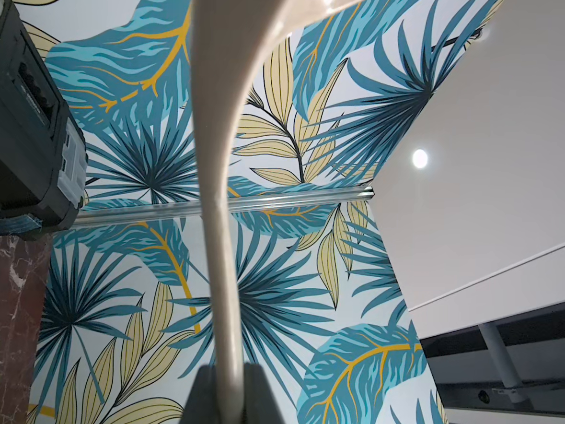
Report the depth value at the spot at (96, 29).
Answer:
About 44.0 cm
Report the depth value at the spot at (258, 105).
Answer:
About 66.1 cm
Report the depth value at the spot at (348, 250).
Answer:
About 99.0 cm
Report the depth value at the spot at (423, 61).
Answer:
About 67.2 cm
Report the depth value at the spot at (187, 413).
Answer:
About 7.2 cm
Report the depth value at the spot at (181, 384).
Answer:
About 76.1 cm
